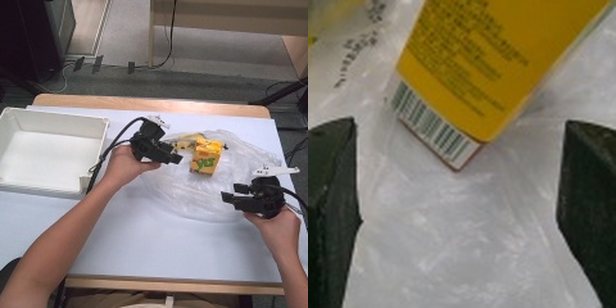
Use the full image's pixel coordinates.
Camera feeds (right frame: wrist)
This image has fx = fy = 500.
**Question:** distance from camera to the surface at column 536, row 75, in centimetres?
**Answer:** 13.7 cm

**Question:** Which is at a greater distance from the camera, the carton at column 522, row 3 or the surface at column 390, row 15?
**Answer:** the surface at column 390, row 15

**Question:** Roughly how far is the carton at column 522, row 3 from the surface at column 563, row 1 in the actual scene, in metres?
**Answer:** 0.011 m

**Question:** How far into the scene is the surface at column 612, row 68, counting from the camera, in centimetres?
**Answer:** 23.5 cm

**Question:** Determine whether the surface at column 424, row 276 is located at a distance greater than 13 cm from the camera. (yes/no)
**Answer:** yes

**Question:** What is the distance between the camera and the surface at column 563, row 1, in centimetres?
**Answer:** 11.9 cm

